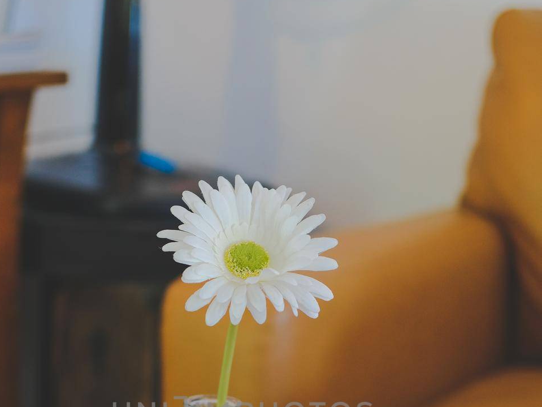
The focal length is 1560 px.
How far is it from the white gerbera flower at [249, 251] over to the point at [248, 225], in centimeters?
2.2
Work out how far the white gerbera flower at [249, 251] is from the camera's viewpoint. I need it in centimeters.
93.3
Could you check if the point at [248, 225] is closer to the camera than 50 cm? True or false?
false
